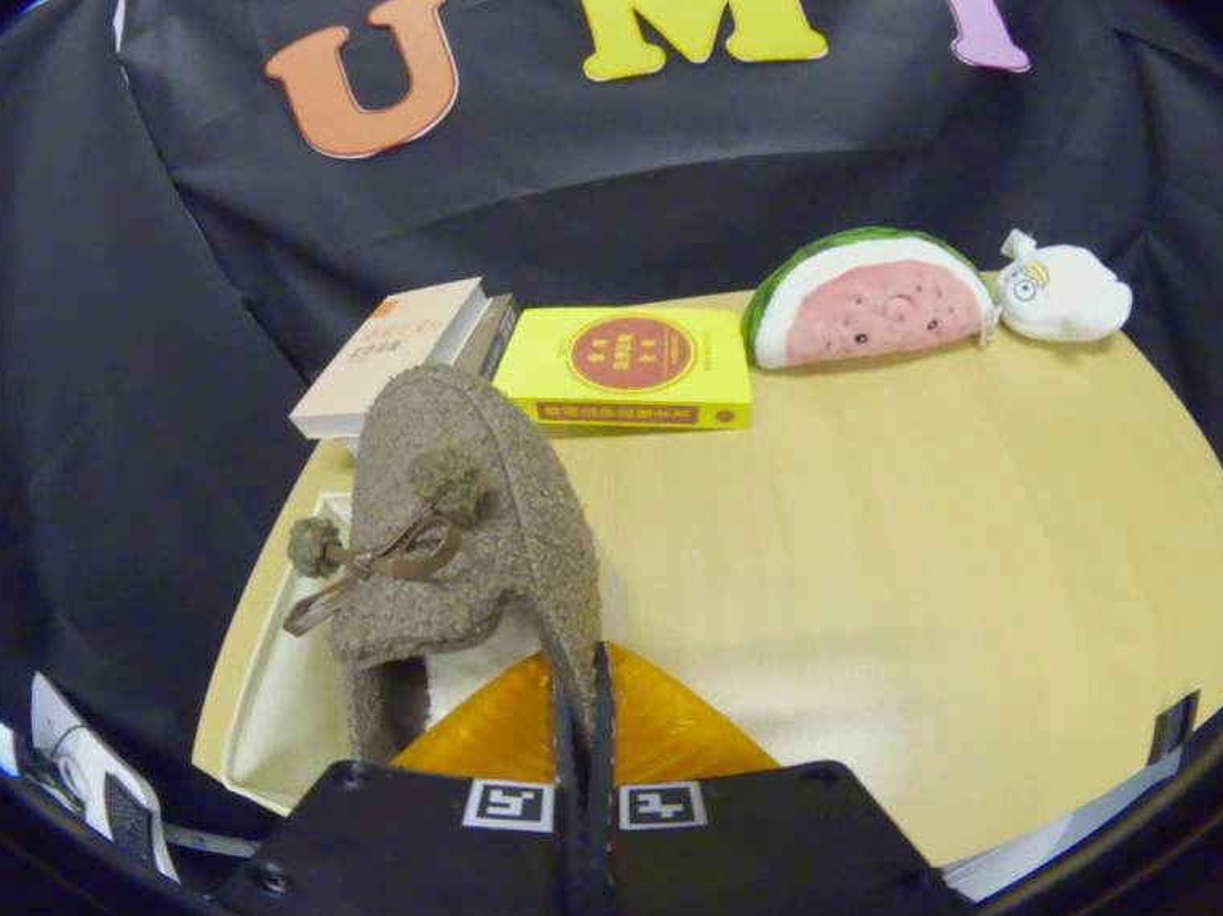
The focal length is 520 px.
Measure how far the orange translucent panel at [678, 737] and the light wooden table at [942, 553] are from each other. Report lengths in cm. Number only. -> 37.4
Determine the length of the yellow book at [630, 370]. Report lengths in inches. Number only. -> 10.2
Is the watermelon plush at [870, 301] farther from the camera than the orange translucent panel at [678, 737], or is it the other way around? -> watermelon plush
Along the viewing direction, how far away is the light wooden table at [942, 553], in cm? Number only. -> 34.6
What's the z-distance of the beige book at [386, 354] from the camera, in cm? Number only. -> 56.1
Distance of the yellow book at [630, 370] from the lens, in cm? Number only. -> 52.0
